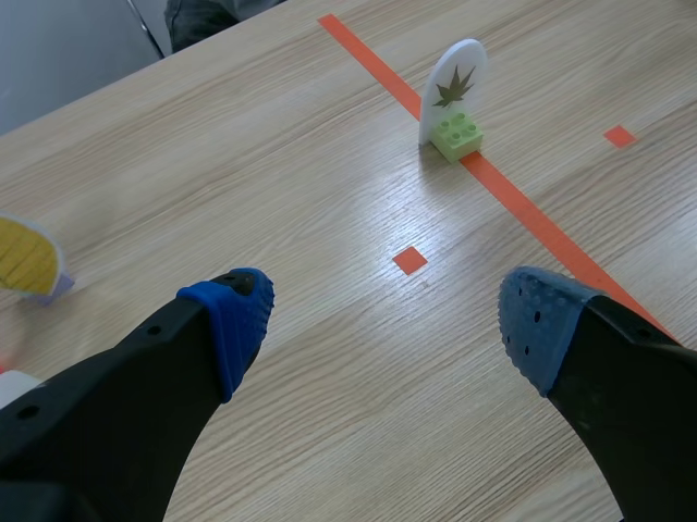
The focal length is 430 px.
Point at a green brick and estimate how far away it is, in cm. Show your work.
Location: (455, 136)
Opposite edges: (440, 151), (474, 124)
Size in pixels = √((474 - 440)² + (151 - 124)²) = 43 px
True size ≈ 3.6 cm
Depth = focal length × true size / size in pixels = 430 × 3.6 / 43 = 36.0 cm
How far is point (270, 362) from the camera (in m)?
0.31
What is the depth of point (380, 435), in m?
0.28
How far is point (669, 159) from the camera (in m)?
0.35
